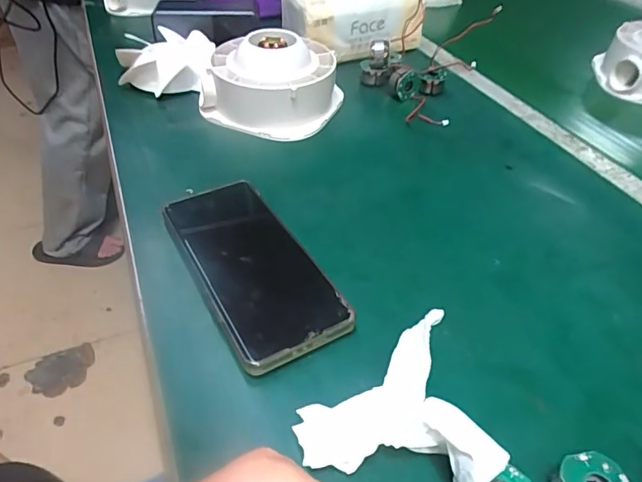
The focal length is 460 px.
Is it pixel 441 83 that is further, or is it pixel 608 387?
pixel 441 83

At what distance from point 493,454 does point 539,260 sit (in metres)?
0.190

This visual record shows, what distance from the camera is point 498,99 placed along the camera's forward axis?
521 millimetres

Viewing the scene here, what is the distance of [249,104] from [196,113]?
0.073 meters

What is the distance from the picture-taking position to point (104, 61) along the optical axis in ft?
1.822

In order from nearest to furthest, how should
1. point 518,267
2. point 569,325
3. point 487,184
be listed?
point 569,325, point 518,267, point 487,184

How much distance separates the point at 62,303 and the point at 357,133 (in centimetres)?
114.3

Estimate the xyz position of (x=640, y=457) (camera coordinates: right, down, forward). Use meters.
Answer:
(0.163, 0.111, 0.254)

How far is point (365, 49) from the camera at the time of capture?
559 millimetres

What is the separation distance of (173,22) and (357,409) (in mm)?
517

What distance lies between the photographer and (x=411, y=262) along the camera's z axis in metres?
0.341

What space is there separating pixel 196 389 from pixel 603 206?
0.350m

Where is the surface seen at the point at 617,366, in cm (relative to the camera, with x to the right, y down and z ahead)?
(17.5, 7.4, 29.2)

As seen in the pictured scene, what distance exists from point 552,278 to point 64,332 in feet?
4.026

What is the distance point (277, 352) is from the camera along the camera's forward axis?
266 millimetres

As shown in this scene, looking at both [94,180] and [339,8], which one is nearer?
[339,8]

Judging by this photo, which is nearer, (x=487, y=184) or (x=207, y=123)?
(x=487, y=184)

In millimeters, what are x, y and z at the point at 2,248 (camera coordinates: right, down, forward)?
(-1013, 26, 1404)

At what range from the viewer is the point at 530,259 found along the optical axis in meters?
0.358

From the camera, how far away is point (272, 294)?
301mm

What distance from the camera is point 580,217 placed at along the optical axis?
0.394 meters

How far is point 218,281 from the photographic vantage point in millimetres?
308

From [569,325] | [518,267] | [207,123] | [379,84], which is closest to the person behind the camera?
[569,325]
